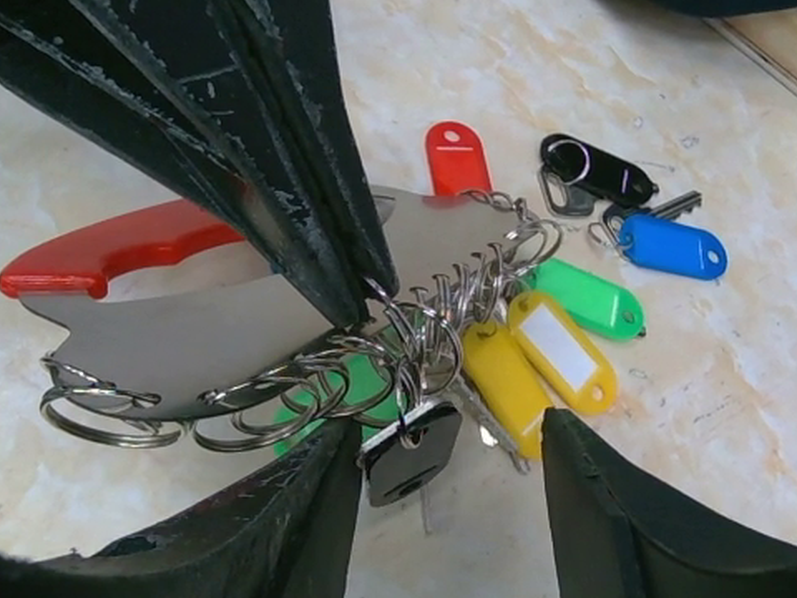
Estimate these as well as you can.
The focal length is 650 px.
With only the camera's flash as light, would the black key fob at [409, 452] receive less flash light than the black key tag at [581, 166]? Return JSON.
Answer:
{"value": "no"}
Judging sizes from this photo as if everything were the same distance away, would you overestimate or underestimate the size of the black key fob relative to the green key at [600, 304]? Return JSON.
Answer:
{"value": "overestimate"}
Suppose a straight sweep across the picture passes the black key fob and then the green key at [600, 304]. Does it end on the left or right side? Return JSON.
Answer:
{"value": "right"}
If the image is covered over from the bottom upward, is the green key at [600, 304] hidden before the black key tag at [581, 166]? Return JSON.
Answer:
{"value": "yes"}
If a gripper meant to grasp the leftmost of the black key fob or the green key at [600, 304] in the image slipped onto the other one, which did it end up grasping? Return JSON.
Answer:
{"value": "the green key"}
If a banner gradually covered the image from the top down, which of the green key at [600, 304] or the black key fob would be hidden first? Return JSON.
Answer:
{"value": "the green key"}
